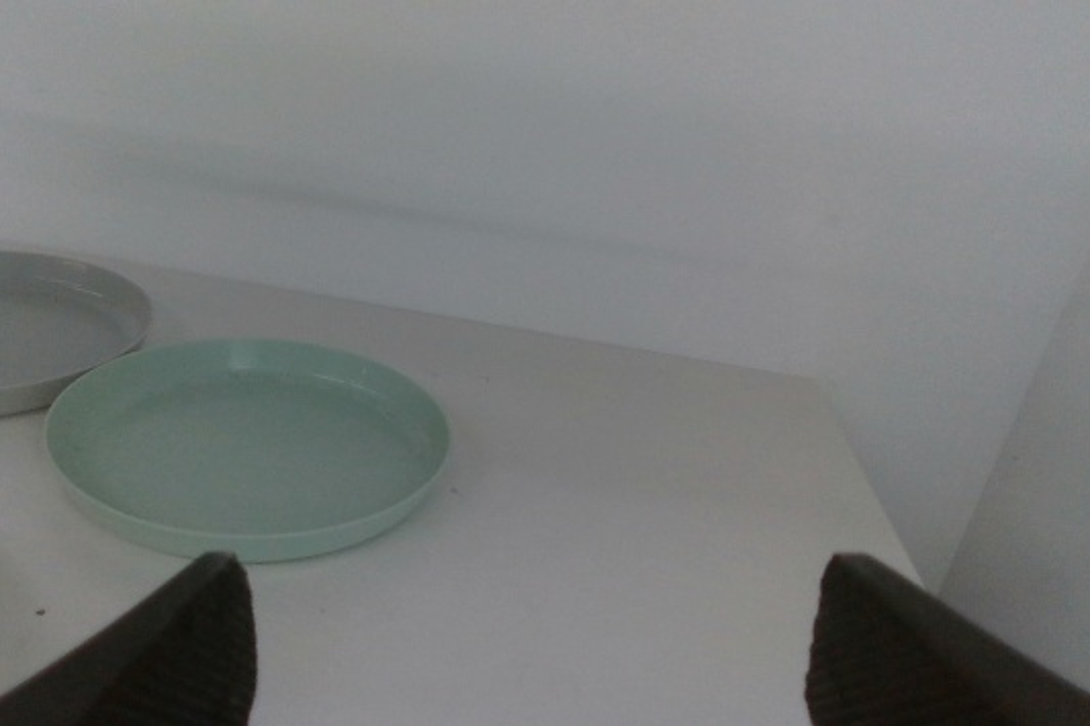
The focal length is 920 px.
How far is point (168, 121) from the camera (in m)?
0.612
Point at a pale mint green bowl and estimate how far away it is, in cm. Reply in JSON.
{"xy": [256, 448], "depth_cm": 45.4}
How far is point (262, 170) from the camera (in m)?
0.619
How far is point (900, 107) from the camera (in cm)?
56.0
